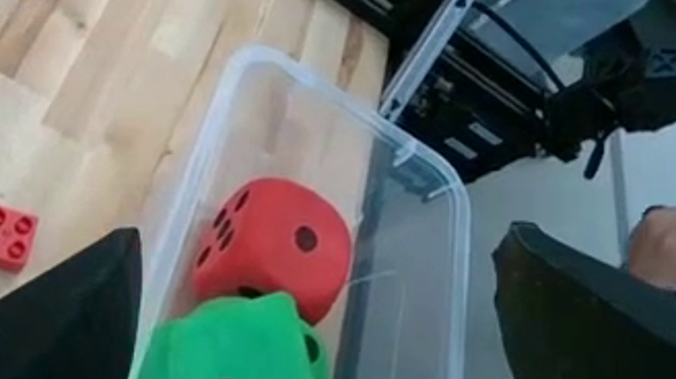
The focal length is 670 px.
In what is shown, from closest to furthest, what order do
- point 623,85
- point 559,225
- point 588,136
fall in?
1. point 623,85
2. point 588,136
3. point 559,225

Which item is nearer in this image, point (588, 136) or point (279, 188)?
point (279, 188)

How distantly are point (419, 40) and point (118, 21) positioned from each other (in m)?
0.306

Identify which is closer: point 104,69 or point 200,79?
point 104,69

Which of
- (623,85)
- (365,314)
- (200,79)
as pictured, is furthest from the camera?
(623,85)

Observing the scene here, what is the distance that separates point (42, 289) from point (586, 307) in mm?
65

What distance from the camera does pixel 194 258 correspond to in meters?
0.470

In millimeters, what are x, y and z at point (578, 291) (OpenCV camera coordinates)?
(28, 12, 86)

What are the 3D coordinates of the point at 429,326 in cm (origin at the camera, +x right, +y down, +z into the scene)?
(5.5, 8.4, 43.3)

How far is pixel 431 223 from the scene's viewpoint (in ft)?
1.559

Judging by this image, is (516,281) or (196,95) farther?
(196,95)

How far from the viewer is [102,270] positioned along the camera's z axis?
0.085 meters

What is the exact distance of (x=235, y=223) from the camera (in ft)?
1.445

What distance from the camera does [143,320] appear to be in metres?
0.286

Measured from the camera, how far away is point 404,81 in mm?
671

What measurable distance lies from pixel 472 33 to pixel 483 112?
0.091 metres

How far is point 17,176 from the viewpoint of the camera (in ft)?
1.357

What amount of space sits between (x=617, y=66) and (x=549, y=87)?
99 millimetres

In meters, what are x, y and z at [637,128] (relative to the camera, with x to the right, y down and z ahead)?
(0.327, -0.069, 0.776)

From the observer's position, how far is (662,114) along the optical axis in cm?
74.6

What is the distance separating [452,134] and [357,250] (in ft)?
1.062

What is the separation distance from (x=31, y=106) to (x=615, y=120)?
62.6 cm

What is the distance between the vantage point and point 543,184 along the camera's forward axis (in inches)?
93.13
